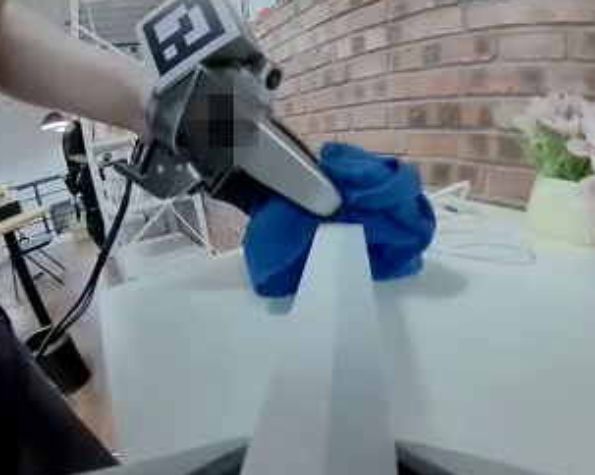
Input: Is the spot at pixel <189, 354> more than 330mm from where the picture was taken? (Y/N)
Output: N
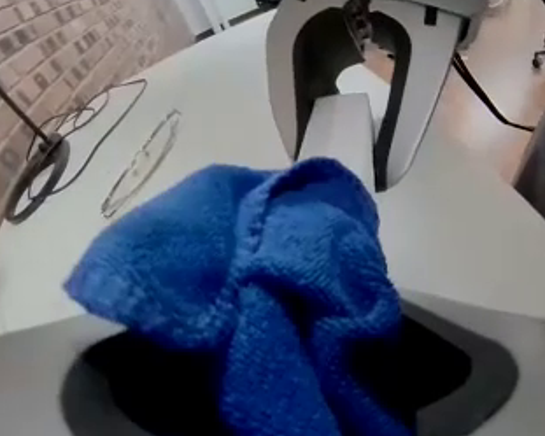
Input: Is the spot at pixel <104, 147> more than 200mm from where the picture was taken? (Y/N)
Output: Y
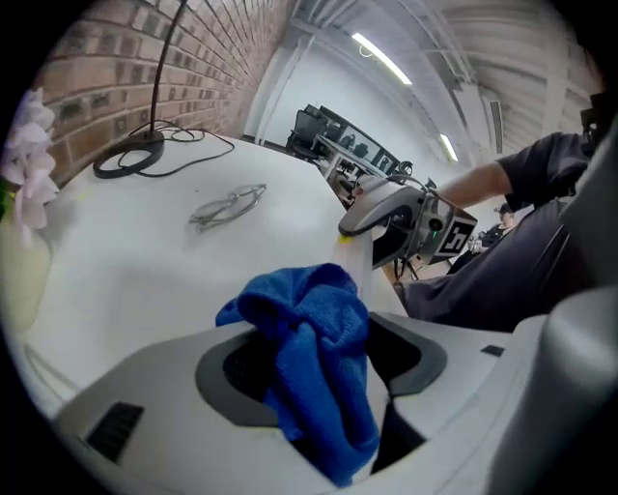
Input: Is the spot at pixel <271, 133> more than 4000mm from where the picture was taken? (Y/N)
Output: N
